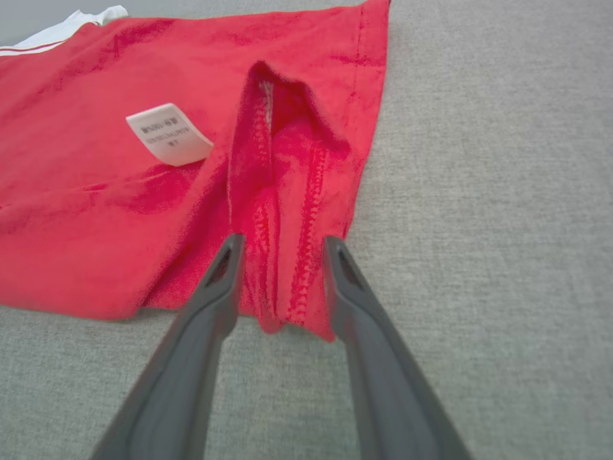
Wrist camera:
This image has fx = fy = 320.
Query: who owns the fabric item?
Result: can't tell from the photo
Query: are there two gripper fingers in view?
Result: yes, there are two
Query: Estimate depth: point (103,336).
Result: 13.1 centimeters
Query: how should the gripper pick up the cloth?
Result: pinch a raised fold gently between the fingers and lift slowly so it doesn't snag.
